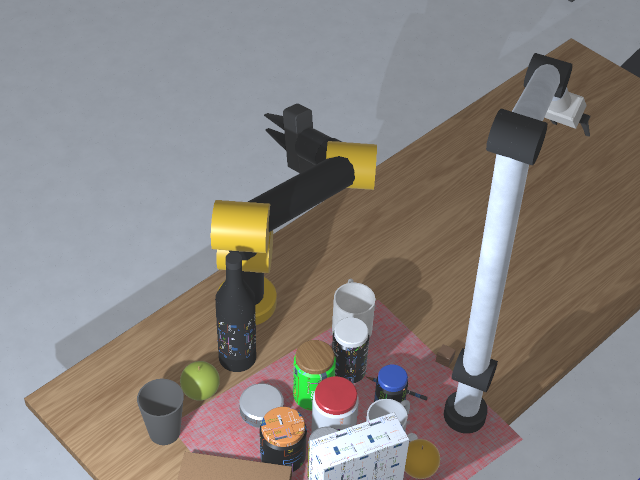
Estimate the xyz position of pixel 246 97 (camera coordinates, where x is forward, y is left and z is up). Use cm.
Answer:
(385.9, 24.9, 48.3)

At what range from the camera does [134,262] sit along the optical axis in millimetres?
3342

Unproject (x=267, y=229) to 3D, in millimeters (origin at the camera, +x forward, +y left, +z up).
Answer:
(2130, 98, 20)

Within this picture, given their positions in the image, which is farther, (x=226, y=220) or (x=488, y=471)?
(x=488, y=471)

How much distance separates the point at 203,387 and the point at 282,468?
227mm

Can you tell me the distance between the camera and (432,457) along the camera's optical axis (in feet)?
6.833

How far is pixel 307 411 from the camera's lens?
2.216 meters

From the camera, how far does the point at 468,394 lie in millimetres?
2124

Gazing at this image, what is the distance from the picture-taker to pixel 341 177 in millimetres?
2287

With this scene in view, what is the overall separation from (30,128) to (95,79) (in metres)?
0.312

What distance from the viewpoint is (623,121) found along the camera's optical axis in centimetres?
282.4

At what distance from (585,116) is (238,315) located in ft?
2.490

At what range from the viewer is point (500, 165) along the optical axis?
5.314ft

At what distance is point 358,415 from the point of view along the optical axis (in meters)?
2.213

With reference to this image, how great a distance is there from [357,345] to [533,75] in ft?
2.016

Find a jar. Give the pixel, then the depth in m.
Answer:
(311,370), 2.120 m

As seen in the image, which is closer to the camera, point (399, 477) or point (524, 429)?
point (399, 477)

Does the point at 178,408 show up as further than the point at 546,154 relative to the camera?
No
